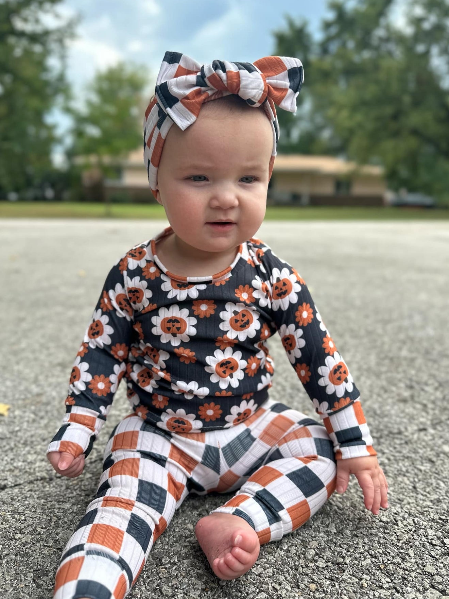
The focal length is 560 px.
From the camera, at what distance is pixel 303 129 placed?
37641 mm

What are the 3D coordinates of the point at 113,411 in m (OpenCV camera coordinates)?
(-0.41, 0.41, 2.05)

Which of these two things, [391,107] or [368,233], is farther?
[391,107]

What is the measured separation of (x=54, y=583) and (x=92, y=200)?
31.7 m

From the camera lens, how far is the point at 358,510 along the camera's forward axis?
4.61ft

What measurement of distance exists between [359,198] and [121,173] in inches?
536

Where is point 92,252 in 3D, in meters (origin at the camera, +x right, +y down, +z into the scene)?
(-1.61, -0.57, 6.82)

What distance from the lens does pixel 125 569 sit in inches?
41.4

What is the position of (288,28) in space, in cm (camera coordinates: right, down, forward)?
(421, -1778, 3656)

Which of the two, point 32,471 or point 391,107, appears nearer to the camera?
point 32,471

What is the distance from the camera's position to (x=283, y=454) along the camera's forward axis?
4.55 feet

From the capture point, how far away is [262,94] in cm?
121

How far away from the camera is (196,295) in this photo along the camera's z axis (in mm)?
1367

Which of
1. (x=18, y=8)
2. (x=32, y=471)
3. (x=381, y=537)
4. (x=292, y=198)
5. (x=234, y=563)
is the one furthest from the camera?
(x=292, y=198)

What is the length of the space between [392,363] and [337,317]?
0.91m

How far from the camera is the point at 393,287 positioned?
4.59 metres

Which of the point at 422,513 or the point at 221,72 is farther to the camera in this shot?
the point at 422,513

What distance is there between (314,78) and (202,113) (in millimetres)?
31740

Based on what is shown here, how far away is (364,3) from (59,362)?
88.9 ft

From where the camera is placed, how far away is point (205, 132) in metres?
1.21

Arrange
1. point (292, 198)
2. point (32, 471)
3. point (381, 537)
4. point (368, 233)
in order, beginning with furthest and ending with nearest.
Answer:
point (292, 198) → point (368, 233) → point (32, 471) → point (381, 537)

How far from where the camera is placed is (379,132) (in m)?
21.1

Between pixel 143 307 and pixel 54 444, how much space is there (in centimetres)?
39
